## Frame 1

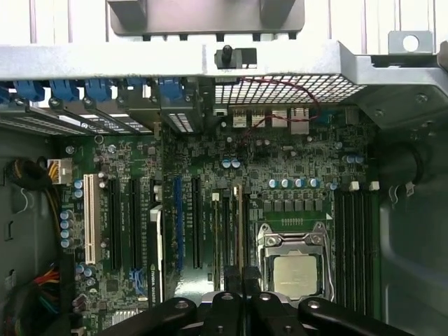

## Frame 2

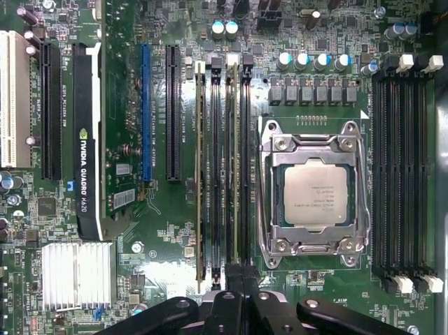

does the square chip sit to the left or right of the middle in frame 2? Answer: left
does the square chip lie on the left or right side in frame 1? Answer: right
